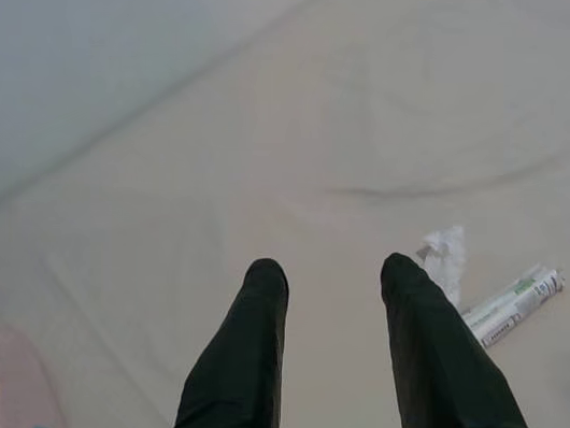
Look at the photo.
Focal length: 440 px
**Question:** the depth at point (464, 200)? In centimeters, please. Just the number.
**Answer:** 50.1

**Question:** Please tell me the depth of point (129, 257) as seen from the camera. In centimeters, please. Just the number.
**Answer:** 59.8

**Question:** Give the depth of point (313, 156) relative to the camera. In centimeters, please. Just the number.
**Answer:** 62.7

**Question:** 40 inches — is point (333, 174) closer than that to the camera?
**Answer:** Yes.

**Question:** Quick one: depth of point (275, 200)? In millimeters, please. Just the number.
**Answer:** 591

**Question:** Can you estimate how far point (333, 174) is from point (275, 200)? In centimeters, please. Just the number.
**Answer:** 8.5

